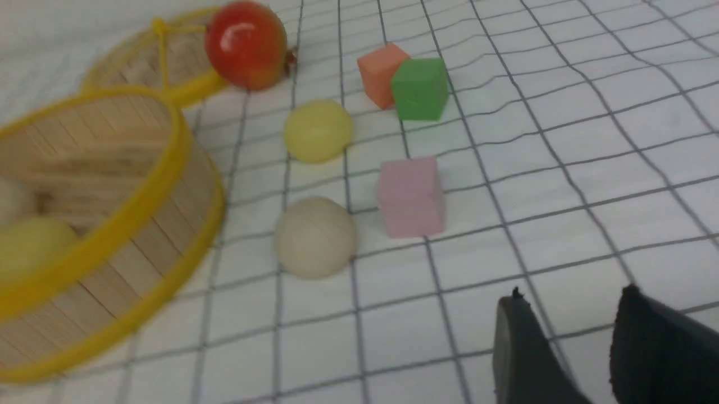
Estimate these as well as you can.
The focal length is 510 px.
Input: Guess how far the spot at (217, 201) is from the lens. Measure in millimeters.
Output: Roughly 386 millimeters.
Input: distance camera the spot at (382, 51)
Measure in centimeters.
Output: Roughly 43.9 centimeters.
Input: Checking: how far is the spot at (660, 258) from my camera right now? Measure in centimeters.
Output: Roughly 26.8 centimeters.
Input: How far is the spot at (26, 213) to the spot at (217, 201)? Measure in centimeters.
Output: Roughly 14.0 centimeters.
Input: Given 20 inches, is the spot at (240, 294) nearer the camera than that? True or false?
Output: True.
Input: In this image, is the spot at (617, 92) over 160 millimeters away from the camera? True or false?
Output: True.
